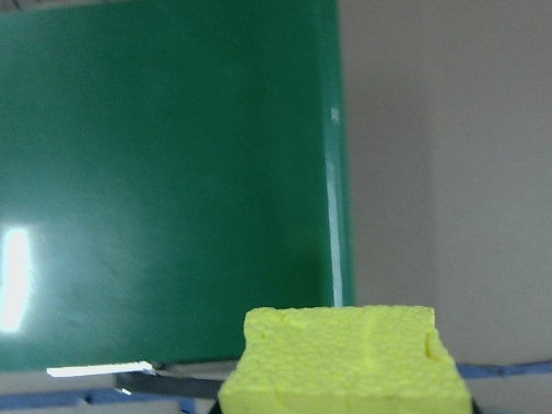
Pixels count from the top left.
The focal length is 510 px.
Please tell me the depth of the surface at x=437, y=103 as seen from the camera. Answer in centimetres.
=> Looks like 27.8 cm.
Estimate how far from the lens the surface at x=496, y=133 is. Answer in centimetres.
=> About 27.8 cm from the camera.
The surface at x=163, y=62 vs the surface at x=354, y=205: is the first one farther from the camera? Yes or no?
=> No
